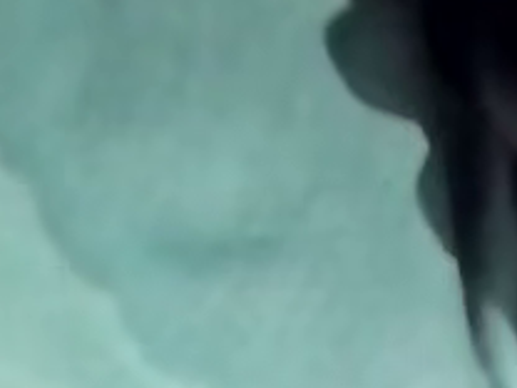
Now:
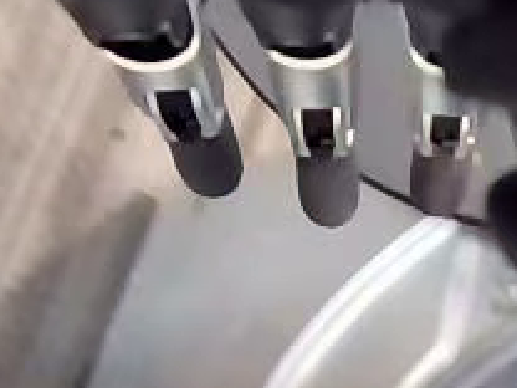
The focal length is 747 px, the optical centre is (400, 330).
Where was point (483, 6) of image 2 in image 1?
on the gripper
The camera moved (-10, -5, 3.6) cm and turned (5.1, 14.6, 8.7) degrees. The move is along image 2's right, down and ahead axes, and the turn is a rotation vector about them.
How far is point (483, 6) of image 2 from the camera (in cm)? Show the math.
Same point in image 1: it moves with the camera, so can't triangulate
Estimated depth: about 5.8 cm
